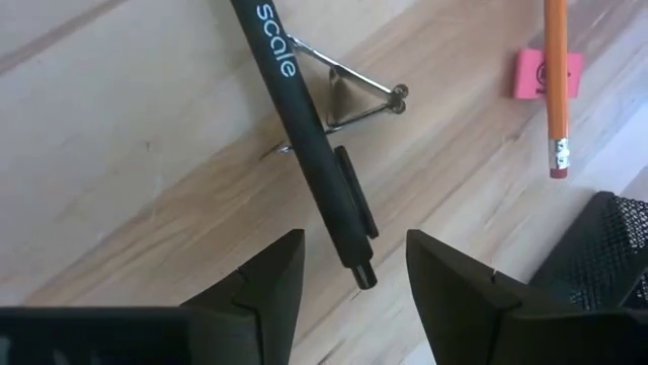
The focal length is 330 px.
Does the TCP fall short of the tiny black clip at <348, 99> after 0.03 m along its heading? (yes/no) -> no
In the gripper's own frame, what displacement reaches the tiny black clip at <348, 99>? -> left by 0.003 m, up by 0.043 m and forward by 0.019 m
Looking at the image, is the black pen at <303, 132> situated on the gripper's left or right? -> left
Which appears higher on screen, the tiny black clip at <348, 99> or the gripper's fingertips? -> the tiny black clip at <348, 99>
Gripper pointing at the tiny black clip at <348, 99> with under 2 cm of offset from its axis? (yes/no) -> no
